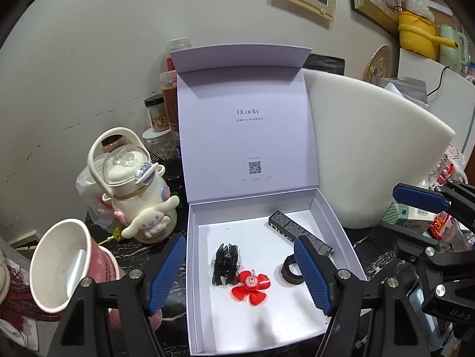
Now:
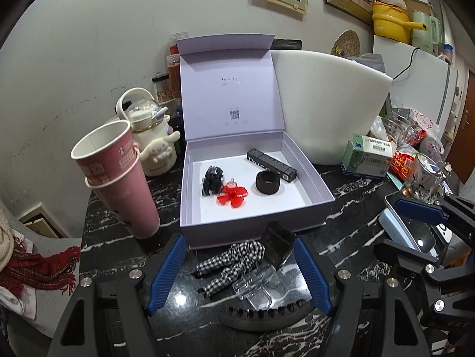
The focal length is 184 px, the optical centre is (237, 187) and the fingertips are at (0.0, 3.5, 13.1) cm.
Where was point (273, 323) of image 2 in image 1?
out of view
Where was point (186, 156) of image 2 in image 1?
[190, 222]
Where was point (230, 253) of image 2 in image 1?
out of view
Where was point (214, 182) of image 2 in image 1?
[227, 269]
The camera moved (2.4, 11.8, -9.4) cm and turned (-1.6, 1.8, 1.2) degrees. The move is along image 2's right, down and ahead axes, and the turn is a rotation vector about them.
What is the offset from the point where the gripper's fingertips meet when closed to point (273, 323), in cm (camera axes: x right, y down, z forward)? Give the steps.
In image 1: out of view, so can't triangulate
Depth by eye: about 16.6 cm
Right of the camera: about 4.0 cm
Down from the camera: about 15.4 cm
From the fingertips = (right, down, depth) - fingertips = (4.0, 15.4, 16.6) - (0.0, 3.5, 13.1) = (4.0, 11.9, 3.5) cm
Is that point where the fingertips would close? no
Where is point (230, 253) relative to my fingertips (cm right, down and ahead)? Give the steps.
In image 1: out of view, so can't triangulate
Depth by eye: about 22.8 cm
Right of the camera: about -0.9 cm
Down from the camera: about 8.4 cm
From the fingertips = (right, down, depth) - fingertips = (-0.9, 8.4, 22.8) - (0.0, 3.5, 13.1) = (-0.9, 4.9, 9.7) cm
Is that point where the fingertips would close? no
